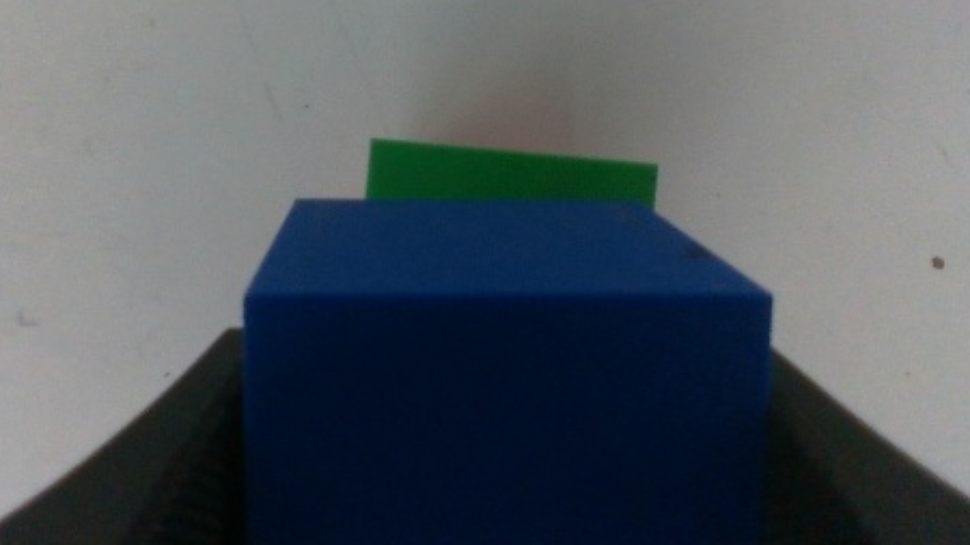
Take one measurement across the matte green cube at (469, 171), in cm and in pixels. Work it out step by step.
True span ≈ 5.1 cm
Endpoints: (369, 169), (656, 176)
Span in pixels = √((656 - 369)² + (176 - 169)²) = 287 px
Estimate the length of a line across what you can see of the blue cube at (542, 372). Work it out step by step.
True span ≈ 5.5 cm
Endpoints: (244, 372), (768, 372)
Span in pixels = 768 - 244 = 524 px
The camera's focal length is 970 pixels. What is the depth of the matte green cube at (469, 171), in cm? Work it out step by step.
Distance from the camera = focal length × true span / span in pixels = 970 × 5.1 / 287 = 17.2 cm
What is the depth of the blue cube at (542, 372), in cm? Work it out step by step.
Distance from the camera = focal length × true span / span in pixels = 970 × 5.5 / 524 = 10.2 cm
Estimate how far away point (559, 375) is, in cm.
10.1
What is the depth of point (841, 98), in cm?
26.8
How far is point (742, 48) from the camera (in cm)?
26.8
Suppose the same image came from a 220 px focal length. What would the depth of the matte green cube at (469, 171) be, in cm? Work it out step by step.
Distance from the camera = focal length × true span / span in pixels = 220 × 5.1 / 287 = 3.9 cm
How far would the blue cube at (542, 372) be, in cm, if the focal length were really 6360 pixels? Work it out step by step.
Distance from the camera = focal length × true span / span in pixels = 6360 × 5.5 / 524 = 66.8 cm
